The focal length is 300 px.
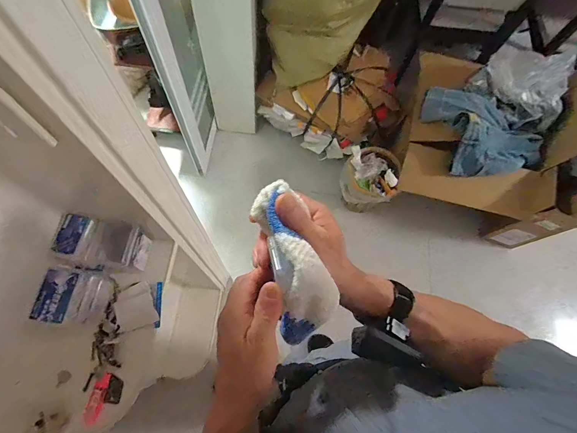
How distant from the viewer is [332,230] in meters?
0.320

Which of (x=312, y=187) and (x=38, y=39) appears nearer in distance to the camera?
(x=38, y=39)

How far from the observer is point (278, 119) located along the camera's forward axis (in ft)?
5.280

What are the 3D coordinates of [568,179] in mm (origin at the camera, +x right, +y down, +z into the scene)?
(1120, -150, 1322)

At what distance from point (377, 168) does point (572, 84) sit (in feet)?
2.619

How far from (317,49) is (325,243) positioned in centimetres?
134.1

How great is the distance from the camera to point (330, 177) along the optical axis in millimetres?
1724

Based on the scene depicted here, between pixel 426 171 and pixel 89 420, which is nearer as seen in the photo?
pixel 89 420

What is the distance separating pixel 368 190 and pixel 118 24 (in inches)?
48.22

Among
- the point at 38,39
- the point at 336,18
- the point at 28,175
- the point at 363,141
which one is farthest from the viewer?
the point at 363,141

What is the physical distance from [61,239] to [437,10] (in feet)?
6.325

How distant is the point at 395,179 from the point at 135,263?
46.09 inches

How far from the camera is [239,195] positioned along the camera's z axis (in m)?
1.957

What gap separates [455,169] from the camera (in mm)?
1380

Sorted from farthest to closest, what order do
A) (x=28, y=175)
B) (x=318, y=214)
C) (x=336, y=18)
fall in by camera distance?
(x=336, y=18)
(x=28, y=175)
(x=318, y=214)

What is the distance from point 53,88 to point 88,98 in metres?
0.033

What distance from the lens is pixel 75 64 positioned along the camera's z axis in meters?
0.254

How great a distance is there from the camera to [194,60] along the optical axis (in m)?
1.335

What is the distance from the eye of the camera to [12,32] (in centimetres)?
20.1

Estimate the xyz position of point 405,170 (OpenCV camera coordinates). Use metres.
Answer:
(0.539, -0.214, 1.471)

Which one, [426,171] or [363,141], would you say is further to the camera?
[363,141]

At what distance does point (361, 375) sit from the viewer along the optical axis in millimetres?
395

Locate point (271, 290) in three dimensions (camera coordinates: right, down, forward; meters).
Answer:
(-0.016, 0.068, 0.278)
